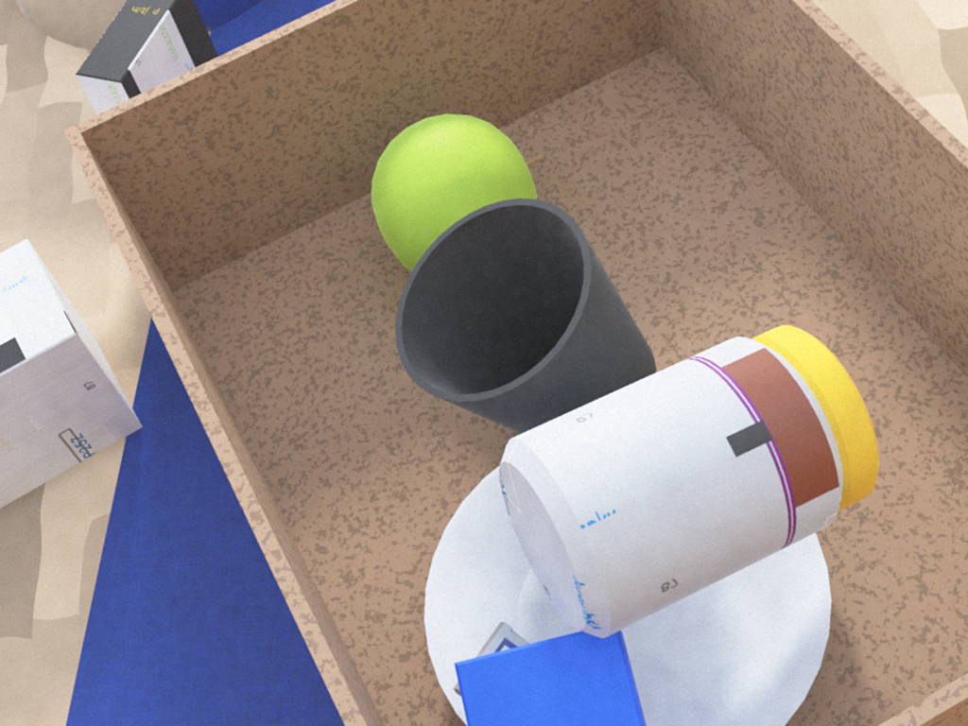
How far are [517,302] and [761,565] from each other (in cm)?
14.7

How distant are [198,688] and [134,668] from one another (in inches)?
1.25

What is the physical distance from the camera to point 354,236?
715mm

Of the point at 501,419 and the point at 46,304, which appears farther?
the point at 46,304

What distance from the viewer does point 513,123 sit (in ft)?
2.429

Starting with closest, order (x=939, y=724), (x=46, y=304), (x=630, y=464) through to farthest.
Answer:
(x=939, y=724) → (x=630, y=464) → (x=46, y=304)

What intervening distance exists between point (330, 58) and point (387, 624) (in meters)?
0.259

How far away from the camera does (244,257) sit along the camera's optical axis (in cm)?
71.9

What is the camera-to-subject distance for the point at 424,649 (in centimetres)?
58.4

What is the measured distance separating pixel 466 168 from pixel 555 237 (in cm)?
8.1

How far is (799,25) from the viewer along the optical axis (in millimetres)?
599

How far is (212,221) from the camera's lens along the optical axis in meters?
0.693

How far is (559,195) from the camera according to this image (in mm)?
708

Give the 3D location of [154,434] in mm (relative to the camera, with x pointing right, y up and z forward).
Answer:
(-156, -34, 671)

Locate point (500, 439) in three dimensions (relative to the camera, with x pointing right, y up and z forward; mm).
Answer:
(7, -34, 635)

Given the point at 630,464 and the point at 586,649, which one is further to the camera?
the point at 586,649

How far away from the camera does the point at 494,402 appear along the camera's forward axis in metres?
0.525
